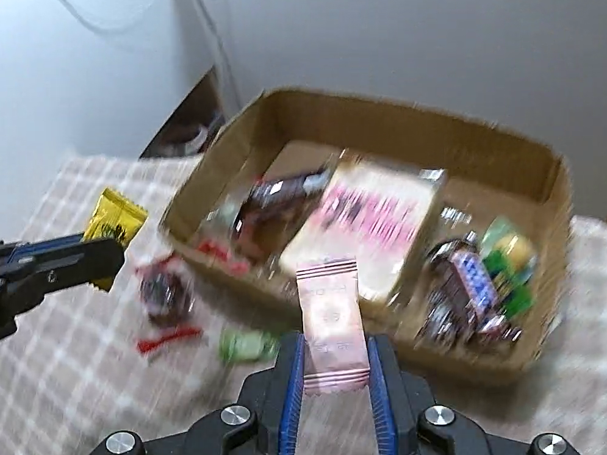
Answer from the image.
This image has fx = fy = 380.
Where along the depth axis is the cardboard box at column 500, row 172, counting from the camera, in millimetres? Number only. 273
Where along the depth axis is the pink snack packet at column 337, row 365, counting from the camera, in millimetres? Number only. 119
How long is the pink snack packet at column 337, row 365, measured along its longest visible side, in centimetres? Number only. 4.6
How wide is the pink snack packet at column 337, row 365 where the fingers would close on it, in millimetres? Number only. 20
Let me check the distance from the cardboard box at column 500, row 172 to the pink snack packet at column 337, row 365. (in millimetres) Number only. 226
